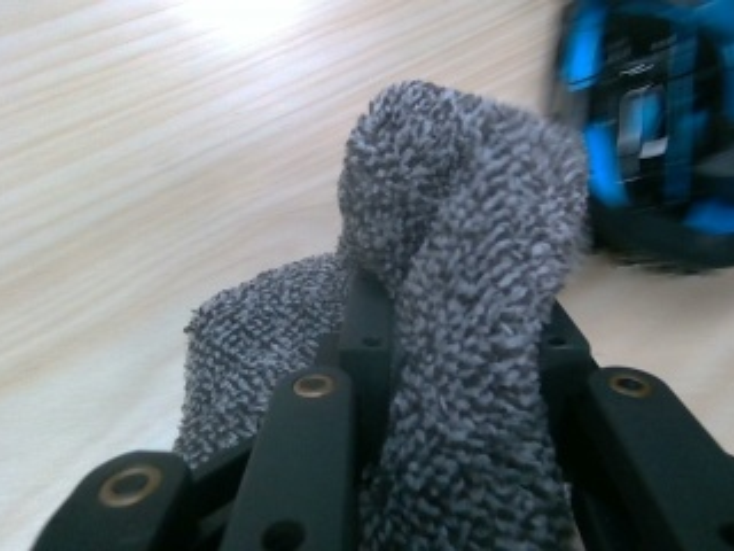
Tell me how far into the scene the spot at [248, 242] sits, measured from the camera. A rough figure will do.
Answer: About 15 cm
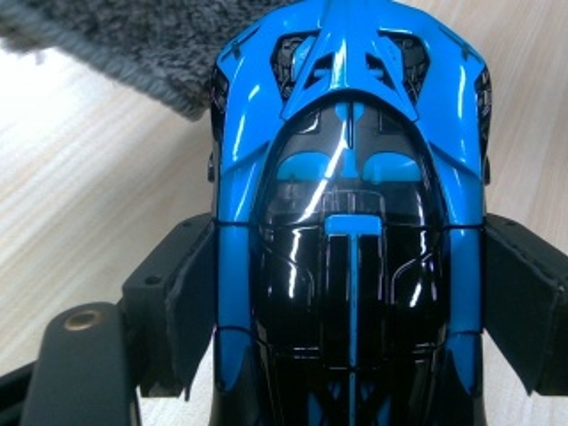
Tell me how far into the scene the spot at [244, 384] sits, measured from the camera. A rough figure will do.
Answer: About 7 cm
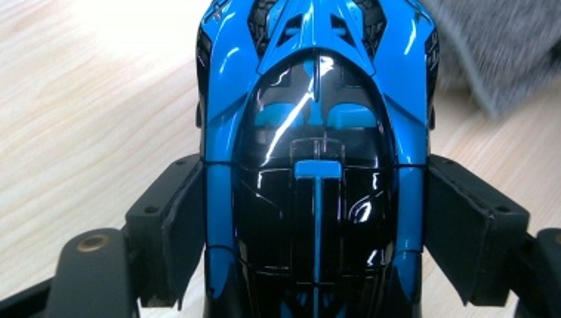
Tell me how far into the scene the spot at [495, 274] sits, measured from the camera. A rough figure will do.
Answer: About 6 cm
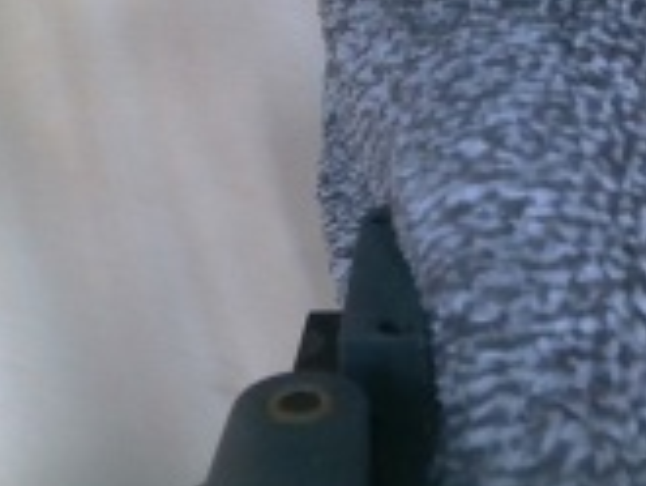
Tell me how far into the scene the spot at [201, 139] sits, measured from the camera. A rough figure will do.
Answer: About 17 cm
